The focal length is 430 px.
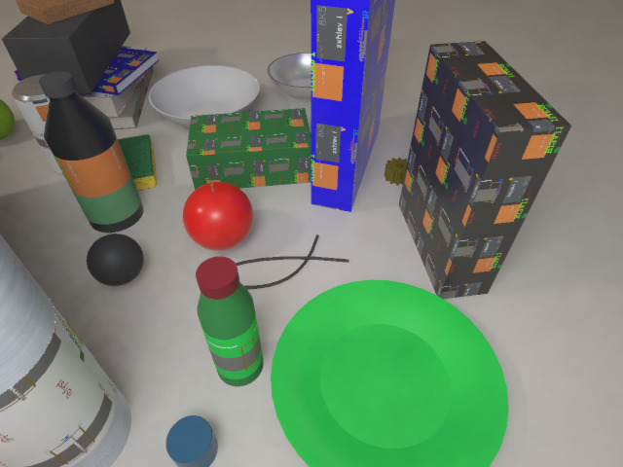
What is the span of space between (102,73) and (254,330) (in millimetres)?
535

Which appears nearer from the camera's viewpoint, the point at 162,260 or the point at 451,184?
the point at 451,184

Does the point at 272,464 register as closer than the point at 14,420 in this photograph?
No

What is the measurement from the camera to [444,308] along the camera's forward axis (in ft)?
1.430

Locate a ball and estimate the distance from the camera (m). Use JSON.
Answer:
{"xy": [115, 260], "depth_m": 0.441}

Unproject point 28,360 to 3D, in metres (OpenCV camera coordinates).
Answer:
(-0.159, 0.071, 0.242)

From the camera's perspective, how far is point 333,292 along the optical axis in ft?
1.473

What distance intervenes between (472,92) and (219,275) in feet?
0.814

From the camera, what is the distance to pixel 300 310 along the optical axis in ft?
1.419

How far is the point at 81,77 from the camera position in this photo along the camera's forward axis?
61.4cm

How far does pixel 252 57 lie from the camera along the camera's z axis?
0.875 metres

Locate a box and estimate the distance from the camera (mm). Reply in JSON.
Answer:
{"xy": [474, 164], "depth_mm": 354}

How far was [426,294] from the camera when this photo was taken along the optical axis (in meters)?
0.447

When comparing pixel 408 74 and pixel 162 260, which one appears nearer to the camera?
pixel 162 260

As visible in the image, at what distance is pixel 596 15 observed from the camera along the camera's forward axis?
1034 millimetres

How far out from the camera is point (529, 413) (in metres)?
0.380

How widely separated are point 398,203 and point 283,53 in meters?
0.494

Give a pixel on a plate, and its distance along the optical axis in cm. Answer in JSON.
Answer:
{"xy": [387, 380], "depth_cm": 39.7}

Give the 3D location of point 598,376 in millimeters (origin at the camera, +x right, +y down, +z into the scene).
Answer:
(270, 134, 405)

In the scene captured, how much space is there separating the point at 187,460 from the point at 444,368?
0.238m

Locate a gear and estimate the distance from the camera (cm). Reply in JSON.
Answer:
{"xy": [395, 170], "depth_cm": 58.7}
